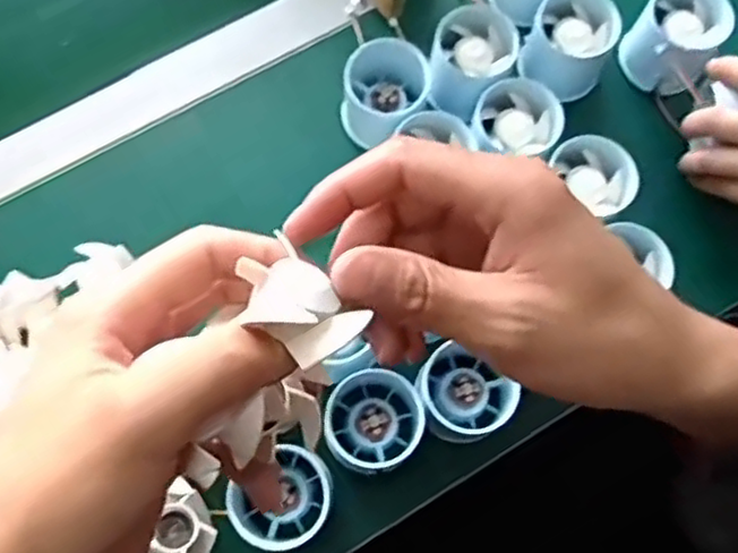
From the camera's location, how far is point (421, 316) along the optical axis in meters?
0.24

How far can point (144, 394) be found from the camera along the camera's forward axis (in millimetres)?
200

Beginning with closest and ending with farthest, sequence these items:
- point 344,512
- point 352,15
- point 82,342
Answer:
1. point 82,342
2. point 344,512
3. point 352,15

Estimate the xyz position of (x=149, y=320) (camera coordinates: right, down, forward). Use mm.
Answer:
(-71, 14, 239)

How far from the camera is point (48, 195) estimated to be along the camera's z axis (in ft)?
1.63

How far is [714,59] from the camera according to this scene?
1.490 feet

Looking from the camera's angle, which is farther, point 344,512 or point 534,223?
point 344,512

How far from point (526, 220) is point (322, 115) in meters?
0.35

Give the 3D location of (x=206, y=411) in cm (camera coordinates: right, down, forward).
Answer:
(-4.6, 3.8, 20.9)

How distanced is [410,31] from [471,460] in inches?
12.09

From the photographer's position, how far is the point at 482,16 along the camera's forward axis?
1.539 feet

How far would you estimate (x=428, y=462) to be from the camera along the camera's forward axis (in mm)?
437

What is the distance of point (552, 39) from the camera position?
47.1 cm

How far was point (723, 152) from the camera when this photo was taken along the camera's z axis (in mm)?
433

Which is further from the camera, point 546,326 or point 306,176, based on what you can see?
point 306,176

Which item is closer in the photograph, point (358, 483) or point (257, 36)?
point (358, 483)

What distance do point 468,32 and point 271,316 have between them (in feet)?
1.04

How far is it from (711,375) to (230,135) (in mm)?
399

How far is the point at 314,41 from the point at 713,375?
14.77 inches

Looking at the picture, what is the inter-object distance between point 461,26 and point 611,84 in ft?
0.39

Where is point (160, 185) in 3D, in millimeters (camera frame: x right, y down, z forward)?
(-156, -68, 551)

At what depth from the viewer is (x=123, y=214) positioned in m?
0.54

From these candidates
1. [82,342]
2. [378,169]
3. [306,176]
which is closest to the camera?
[82,342]
